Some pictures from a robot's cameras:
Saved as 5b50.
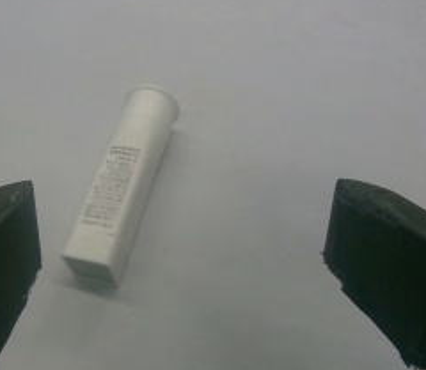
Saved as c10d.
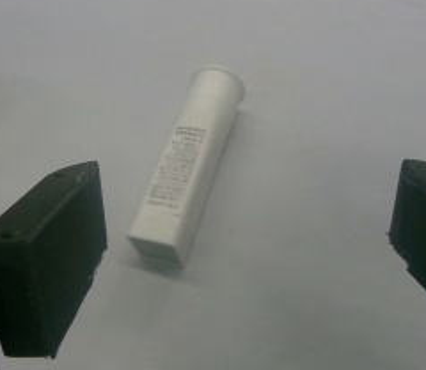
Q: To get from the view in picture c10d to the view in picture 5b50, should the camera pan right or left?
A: right
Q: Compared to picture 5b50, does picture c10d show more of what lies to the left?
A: yes
